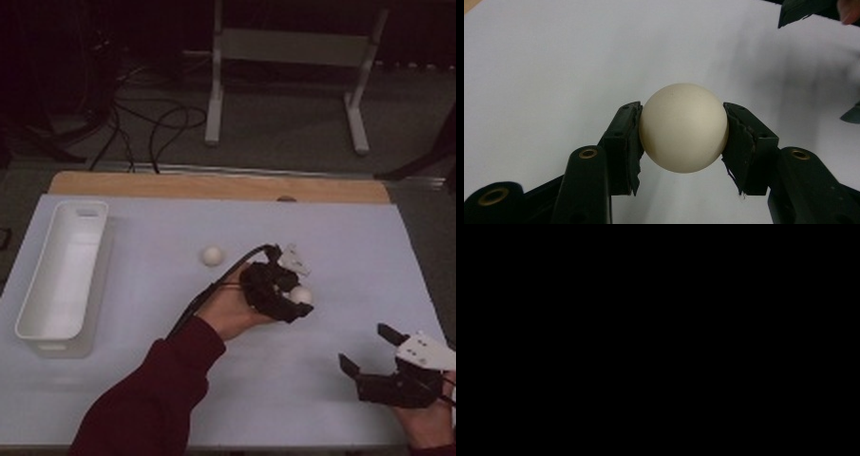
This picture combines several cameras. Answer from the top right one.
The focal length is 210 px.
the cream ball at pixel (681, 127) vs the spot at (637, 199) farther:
The spot at (637, 199)
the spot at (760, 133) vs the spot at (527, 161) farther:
The spot at (527, 161)
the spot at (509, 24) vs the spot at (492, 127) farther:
The spot at (509, 24)
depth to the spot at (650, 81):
230 mm
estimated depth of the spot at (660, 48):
252 mm
